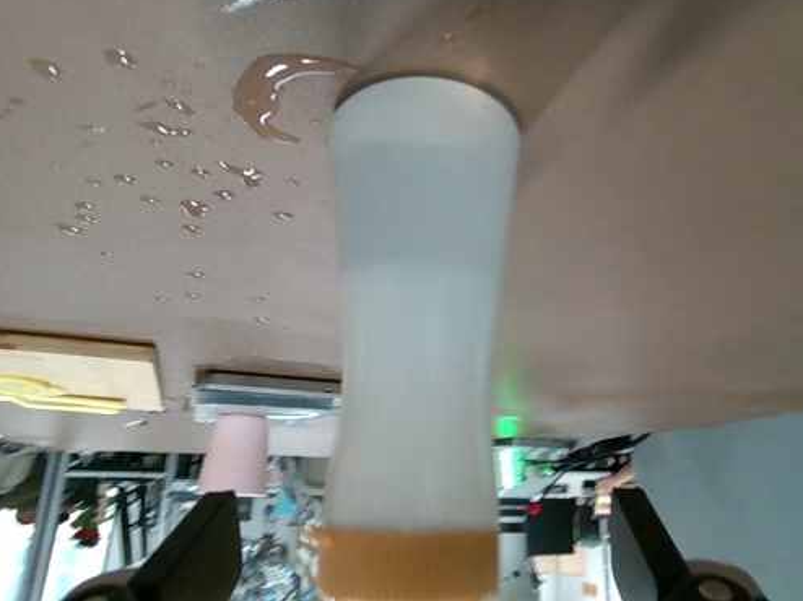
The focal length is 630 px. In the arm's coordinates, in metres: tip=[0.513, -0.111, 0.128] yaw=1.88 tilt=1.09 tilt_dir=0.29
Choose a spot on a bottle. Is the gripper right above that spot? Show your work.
Bottle: pixel (416, 361)
Where the gripper would land: (445, 82)
Error right in the picture ≈ -0.006 m
Error up in the picture ≈ -0.014 m
Picture right, in the arm's axes = (cos(yaw), sin(yaw)) = (cos(1.88), sin(1.88)) = (-0.304, 0.953)
Picture up, in the arm's axes = (-sin(yaw), cos(yaw)) = (-0.953, -0.304)
Move = error right * picture right + error up * picture up = -0.006 * (-0.304, 0.953) + (-0.014) * (-0.953, -0.304) = (0.015, -0.001) m
Target = tip + move = (0.513, -0.111) + (0.015, -0.001) = (0.528, -0.112) m
Distance to move = sqrt(0.015^2 + (-0.001)^2) = 0.015 m
Lined up (within 0.02 m)? 0.015 < 0.02, so yes
